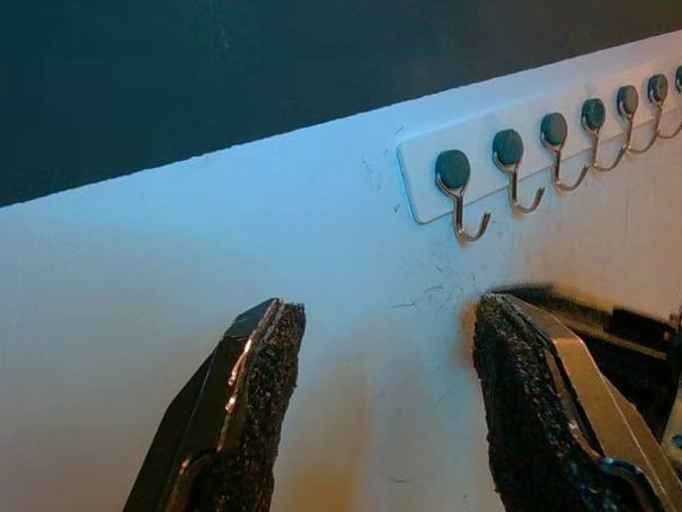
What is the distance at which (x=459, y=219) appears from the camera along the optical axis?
0.21 m

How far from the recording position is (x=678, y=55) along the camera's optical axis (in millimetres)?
322

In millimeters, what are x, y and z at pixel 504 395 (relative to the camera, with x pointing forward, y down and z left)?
(86, 26, -31)

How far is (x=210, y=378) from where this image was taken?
0.08m

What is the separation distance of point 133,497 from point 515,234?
21.0 centimetres

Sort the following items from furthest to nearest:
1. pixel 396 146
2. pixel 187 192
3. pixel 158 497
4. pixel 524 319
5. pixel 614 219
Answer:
pixel 614 219 → pixel 396 146 → pixel 187 192 → pixel 524 319 → pixel 158 497

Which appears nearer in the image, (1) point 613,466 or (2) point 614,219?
(1) point 613,466

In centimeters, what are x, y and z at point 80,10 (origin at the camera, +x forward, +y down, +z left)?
(14.2, -7.7, 8.1)

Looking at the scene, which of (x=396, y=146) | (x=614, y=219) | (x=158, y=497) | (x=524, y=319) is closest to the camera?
(x=158, y=497)

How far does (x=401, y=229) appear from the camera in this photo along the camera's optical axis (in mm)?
193

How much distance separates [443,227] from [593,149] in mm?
136

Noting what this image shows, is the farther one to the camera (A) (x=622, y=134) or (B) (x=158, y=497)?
(A) (x=622, y=134)

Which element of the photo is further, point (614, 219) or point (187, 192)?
point (614, 219)

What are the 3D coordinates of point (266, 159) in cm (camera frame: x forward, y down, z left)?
(16.3, -3.4, 2.6)

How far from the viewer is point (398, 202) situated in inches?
7.54

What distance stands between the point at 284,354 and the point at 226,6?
13.5cm

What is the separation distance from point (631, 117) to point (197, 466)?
33.3 cm

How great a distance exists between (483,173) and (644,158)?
166 millimetres

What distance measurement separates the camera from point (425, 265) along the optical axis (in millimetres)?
200

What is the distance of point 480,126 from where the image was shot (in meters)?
0.22

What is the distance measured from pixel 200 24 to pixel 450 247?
0.13 meters

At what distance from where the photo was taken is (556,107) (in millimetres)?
253

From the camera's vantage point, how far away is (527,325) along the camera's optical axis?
0.285ft
